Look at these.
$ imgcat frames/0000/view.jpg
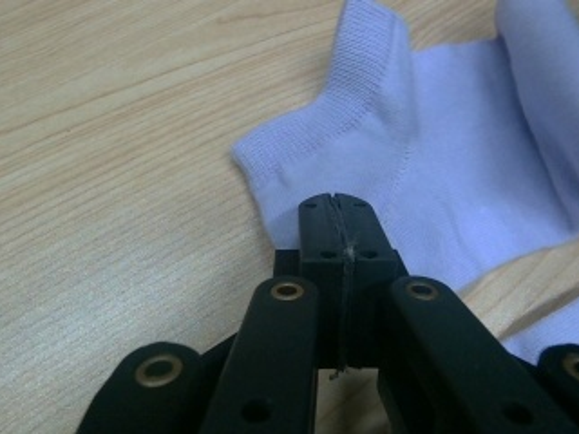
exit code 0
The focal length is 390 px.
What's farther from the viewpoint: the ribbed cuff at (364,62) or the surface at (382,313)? the ribbed cuff at (364,62)
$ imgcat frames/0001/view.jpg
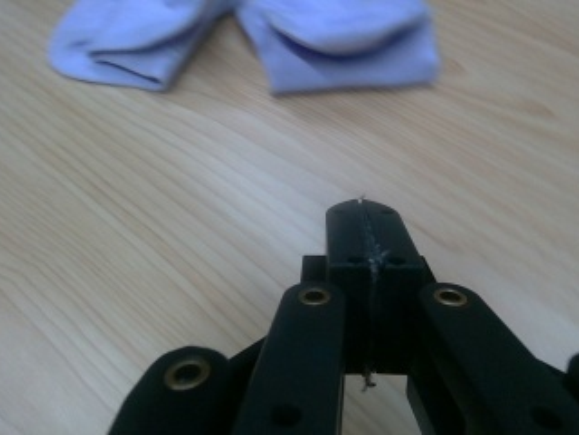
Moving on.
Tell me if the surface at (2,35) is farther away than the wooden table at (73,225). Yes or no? yes
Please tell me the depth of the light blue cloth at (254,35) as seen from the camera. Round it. 21 cm
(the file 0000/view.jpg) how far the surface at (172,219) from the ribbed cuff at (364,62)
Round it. 7 cm
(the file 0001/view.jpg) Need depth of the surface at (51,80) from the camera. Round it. 20 cm
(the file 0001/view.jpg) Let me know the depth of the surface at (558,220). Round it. 16 cm
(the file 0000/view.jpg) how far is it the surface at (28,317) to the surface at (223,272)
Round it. 5 cm
